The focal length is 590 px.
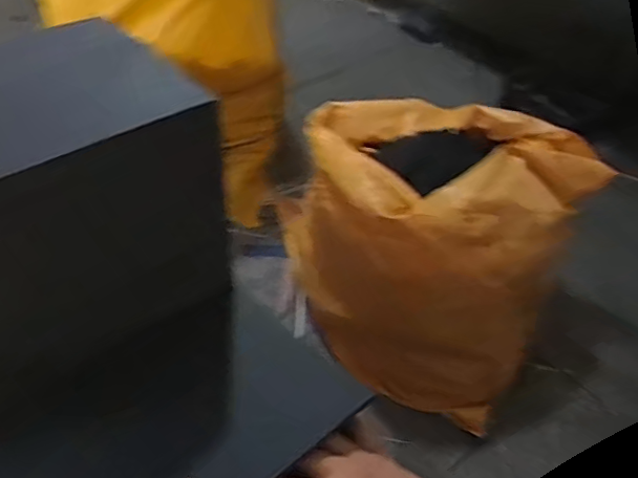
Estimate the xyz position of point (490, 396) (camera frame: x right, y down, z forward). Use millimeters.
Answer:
(471, 434, 1634)

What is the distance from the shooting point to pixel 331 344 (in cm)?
164.8

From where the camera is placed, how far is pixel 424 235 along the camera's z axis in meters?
1.411

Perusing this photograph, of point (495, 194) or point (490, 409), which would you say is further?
point (490, 409)

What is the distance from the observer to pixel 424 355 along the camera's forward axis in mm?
1576

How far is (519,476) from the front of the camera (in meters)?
1.531

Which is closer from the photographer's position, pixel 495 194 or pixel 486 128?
pixel 495 194

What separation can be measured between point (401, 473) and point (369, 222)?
956 mm

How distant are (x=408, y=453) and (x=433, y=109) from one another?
100.4 cm

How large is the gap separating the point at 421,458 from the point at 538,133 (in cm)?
92.9

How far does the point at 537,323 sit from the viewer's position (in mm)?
1579

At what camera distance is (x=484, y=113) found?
68.49 inches

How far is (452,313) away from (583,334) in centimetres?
40.1

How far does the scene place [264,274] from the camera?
203.7cm

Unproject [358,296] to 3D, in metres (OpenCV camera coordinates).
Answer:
(0.101, 0.146, 1.523)

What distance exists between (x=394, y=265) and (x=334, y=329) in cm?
26.3

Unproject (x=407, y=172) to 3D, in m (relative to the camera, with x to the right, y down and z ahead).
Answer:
(0.295, -0.221, 1.977)

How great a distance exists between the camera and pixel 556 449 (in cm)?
161.5

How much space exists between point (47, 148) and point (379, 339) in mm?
1094

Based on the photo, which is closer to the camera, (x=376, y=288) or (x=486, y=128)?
(x=376, y=288)

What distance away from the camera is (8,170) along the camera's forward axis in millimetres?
652
